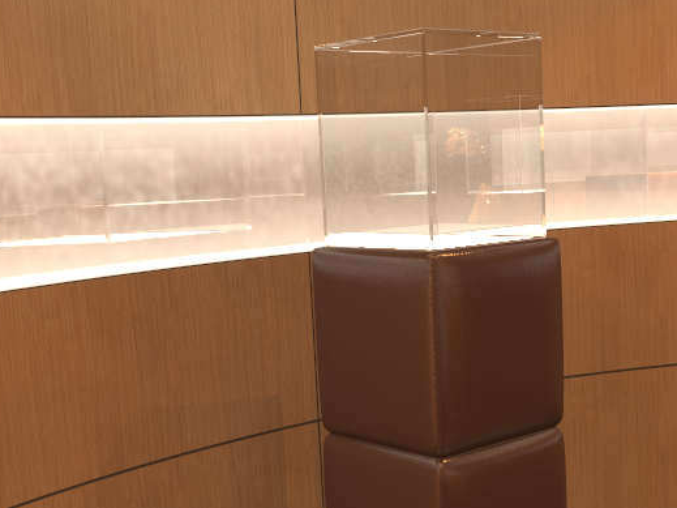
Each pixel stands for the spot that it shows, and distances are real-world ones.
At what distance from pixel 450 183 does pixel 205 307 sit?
0.88m

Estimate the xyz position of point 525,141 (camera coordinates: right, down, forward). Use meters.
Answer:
(0.46, -0.27, 2.85)

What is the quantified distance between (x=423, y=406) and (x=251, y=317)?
0.82 metres

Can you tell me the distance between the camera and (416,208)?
8.85 ft

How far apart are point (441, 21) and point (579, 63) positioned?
539 mm

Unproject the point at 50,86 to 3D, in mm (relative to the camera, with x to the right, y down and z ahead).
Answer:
(-696, -401, 2862)

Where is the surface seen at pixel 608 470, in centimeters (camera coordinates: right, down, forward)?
(96, 77, 406)

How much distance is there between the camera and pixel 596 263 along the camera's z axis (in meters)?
3.99

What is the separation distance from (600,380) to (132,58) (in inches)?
78.3

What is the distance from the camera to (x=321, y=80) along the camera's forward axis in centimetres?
293

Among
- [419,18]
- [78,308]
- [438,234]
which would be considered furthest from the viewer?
[419,18]

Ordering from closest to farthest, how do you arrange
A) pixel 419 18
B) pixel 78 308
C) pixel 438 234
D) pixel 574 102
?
pixel 438 234 → pixel 78 308 → pixel 419 18 → pixel 574 102

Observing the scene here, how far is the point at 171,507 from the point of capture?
10.4 feet

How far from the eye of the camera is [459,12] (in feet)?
12.2

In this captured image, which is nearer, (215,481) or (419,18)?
(215,481)

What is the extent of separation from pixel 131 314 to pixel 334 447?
64 cm

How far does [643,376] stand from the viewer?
13.3ft

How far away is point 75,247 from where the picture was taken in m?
2.92

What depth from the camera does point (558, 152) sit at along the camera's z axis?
12.9 ft

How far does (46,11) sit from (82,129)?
29 cm

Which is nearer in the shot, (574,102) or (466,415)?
(466,415)

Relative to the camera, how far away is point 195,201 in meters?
3.21

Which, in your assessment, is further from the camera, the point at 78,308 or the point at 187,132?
the point at 187,132
